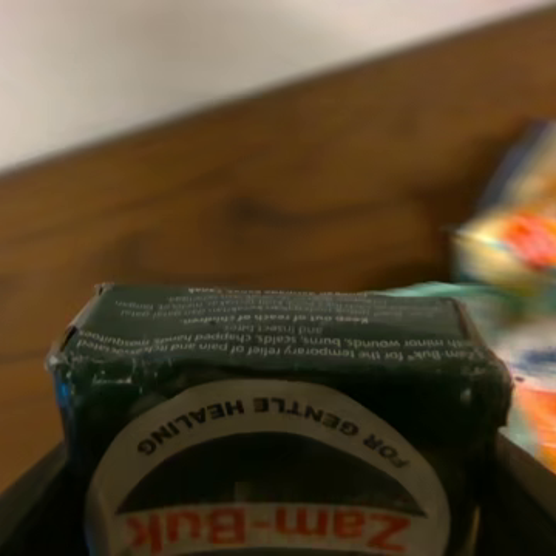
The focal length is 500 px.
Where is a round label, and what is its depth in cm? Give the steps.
Position in the image: (257, 465)
Edge pixels: (99, 467), (431, 467)
Span in the image = 431 - 99 = 332 px
True span ≈ 4.4 cm
Depth = focal length * true span / span in the image = 500 * 4.4 / 332 = 6.6 cm
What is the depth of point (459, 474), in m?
0.068
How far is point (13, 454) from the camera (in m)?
0.240
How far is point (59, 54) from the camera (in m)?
0.304
